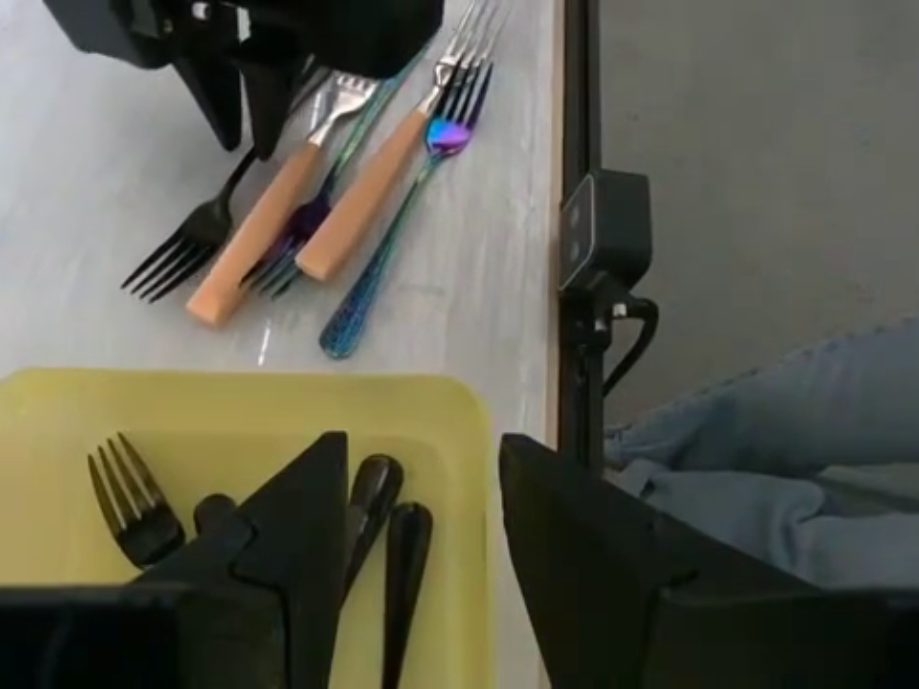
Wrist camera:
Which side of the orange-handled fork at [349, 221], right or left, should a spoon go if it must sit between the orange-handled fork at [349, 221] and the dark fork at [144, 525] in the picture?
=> left
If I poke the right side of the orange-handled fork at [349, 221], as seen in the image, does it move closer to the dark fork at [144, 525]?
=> yes
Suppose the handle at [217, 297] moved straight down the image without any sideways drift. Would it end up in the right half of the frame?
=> no
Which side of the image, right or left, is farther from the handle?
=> right
